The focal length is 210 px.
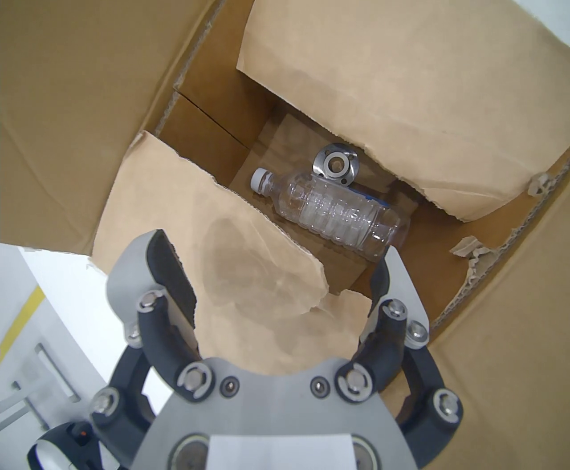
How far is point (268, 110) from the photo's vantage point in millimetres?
263

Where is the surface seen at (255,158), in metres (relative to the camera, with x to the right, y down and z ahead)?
(-0.030, -0.107, 0.289)

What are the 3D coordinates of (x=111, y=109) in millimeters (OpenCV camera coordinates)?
(-101, -78, 122)

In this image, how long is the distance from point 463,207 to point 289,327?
5.84 inches

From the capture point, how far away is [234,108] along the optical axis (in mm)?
204

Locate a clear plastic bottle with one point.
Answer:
(329, 214)

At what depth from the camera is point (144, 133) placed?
136mm

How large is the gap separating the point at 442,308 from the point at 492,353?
0.032 m

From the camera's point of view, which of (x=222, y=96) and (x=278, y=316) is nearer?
(x=278, y=316)

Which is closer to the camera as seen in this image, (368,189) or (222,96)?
(222,96)

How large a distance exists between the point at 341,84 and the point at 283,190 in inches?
4.79

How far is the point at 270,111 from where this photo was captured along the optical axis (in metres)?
0.270

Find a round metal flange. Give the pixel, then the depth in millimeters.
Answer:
[335, 165], 257 millimeters

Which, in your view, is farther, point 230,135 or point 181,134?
point 230,135

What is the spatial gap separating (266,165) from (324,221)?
0.113 meters

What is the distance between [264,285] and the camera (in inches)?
5.29

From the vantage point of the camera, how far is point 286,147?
28.0 centimetres

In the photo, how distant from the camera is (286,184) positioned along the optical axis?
249 mm

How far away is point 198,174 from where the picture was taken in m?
0.137
